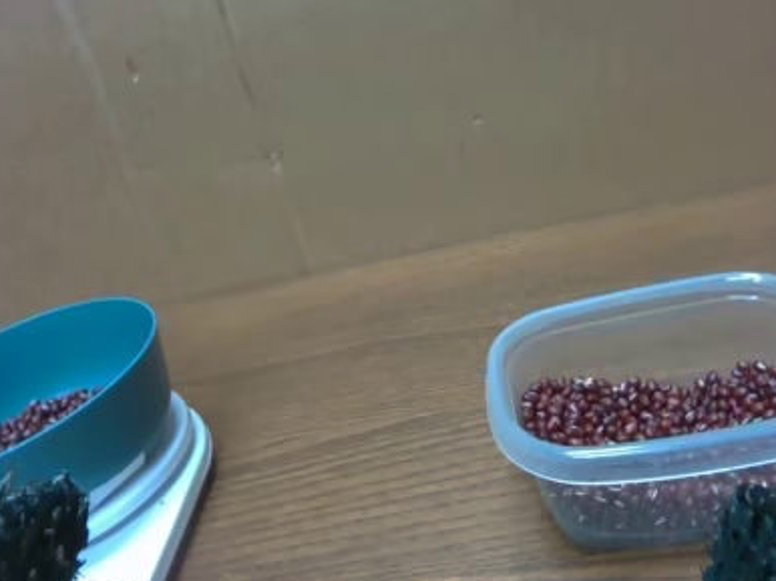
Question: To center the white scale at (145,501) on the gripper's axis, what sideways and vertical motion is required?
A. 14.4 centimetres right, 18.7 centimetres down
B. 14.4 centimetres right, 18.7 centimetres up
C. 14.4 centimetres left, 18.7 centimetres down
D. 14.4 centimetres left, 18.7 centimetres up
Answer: C

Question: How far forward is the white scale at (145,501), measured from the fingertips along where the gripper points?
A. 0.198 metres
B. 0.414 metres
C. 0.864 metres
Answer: A

